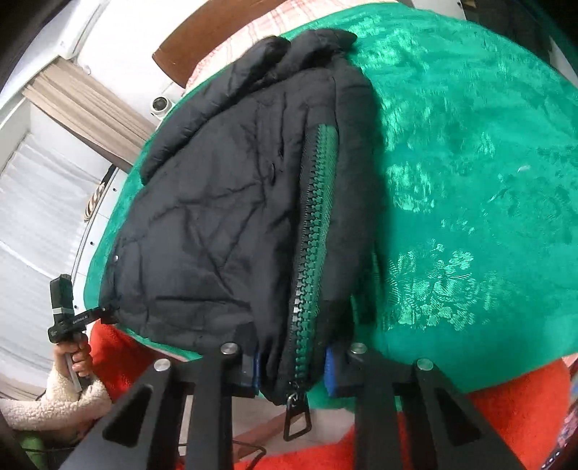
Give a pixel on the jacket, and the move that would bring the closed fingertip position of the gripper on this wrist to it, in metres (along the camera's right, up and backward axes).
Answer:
[217, 217], offset (-0.060, 0.061, -0.038)

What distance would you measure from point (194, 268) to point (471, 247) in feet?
0.589

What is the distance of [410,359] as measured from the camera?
0.080 m

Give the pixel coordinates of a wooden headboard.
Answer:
[202, 43]

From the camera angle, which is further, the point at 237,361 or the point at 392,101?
the point at 392,101

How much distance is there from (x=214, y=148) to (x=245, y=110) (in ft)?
0.174

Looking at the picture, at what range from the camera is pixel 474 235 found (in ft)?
0.265

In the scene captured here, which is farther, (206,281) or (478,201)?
(206,281)

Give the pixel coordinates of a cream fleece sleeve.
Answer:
(85, 405)

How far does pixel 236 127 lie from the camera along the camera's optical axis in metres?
0.193

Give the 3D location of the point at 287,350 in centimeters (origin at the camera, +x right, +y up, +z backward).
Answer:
(-0.2, -4.1, -8.3)

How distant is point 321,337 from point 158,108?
8.557ft

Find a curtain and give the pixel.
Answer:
[80,98]

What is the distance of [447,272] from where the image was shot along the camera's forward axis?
0.084 meters

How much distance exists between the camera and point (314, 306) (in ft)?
0.282

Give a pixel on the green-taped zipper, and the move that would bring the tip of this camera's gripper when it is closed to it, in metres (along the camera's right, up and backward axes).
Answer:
[307,253], offset (0.005, 0.034, 0.037)

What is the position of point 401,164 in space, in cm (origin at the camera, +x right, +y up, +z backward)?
(6.6, 5.0, -11.5)

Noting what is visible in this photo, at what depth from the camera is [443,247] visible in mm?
88

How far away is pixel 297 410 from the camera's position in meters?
0.075

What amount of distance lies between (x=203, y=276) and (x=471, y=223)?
0.171 meters

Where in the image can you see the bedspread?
(470, 181)

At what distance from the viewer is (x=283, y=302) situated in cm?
9.3
